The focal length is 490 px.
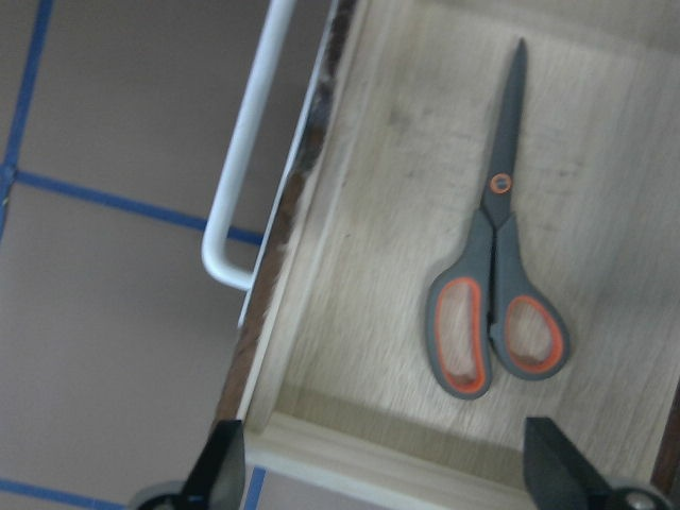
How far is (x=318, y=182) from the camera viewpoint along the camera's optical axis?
0.780ft

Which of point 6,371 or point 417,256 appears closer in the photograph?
point 417,256

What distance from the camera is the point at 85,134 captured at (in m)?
0.374

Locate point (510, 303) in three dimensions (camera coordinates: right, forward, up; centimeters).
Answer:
(9.1, 26.9, -2.7)

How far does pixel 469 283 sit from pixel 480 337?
0.100ft

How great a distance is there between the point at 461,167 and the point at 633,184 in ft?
0.316

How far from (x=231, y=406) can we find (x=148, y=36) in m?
0.297

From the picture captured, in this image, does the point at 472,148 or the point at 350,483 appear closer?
the point at 350,483

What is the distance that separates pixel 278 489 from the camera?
0.402m

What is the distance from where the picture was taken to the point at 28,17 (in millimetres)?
366

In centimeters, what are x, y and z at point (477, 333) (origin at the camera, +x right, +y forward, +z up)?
(7.3, 27.1, -4.4)

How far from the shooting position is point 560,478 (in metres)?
0.112

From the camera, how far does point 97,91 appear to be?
14.68 inches

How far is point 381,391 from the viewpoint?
0.282 metres

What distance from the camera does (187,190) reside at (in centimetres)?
38.2

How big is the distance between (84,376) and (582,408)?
0.357 metres

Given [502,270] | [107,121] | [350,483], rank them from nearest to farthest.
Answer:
1. [350,483]
2. [502,270]
3. [107,121]

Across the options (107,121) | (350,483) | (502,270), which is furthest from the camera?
(107,121)

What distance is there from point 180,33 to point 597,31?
289 millimetres

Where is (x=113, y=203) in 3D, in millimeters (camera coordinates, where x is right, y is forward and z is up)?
(-178, 378, 39)

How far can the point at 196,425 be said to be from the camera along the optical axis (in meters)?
0.394

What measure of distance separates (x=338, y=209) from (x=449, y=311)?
85 mm

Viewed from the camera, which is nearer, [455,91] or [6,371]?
[455,91]
